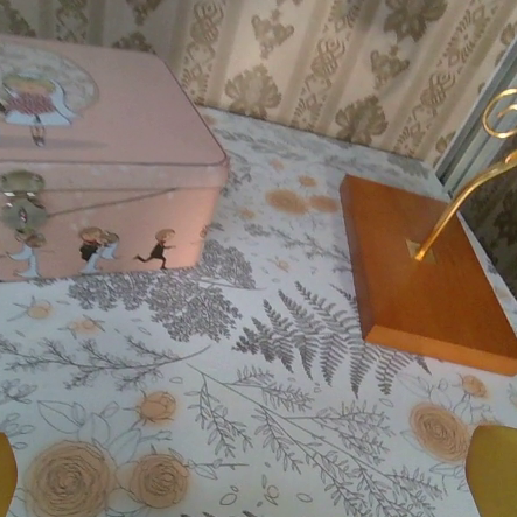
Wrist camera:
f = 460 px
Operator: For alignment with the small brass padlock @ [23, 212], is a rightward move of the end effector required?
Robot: No.
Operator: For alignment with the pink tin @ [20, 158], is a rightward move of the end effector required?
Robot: No.
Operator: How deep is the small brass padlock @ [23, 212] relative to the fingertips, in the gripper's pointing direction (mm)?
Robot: 167 millimetres.
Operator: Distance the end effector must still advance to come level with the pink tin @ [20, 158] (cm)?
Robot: 16.6 centimetres.
